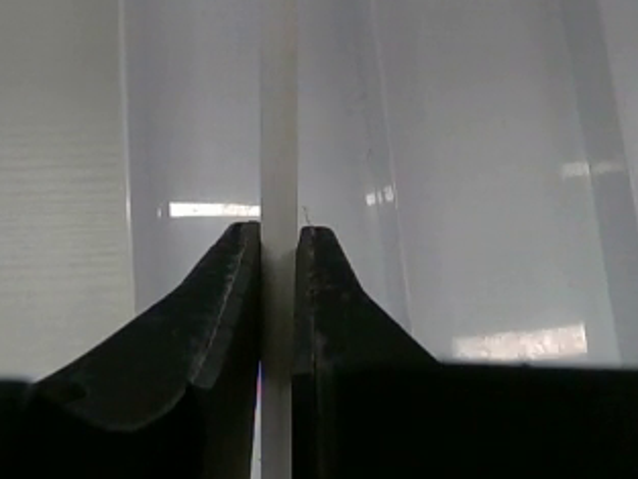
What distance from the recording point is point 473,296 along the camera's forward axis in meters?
0.286

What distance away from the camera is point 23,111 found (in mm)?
289

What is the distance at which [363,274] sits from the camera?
0.285 metres

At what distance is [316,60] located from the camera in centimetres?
29.0

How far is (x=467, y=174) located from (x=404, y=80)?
41 millimetres

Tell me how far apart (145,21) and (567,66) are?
0.158 m

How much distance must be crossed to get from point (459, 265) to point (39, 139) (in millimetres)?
159

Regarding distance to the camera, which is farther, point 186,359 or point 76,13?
point 76,13

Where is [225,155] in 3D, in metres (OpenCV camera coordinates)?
(-0.034, -0.031, 0.287)

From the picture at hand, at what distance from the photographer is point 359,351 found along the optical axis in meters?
0.089

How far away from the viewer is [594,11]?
29.5 centimetres

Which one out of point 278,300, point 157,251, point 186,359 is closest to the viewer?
point 186,359

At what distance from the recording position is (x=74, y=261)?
0.937 ft

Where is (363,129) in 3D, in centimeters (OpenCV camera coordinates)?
(1.6, -4.0, 28.9)

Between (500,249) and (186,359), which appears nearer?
(186,359)

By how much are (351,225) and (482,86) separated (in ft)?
0.232

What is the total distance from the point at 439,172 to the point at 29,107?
0.152 m

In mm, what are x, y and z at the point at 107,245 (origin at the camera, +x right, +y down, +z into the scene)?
(-76, 2, 287)

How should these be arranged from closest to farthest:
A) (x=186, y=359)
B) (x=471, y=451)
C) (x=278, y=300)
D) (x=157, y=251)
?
(x=471, y=451)
(x=186, y=359)
(x=278, y=300)
(x=157, y=251)

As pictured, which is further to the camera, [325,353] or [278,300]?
[278,300]

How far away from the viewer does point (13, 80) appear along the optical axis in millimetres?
290

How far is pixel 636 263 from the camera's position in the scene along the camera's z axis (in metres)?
0.289

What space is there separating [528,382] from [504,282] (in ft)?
0.848
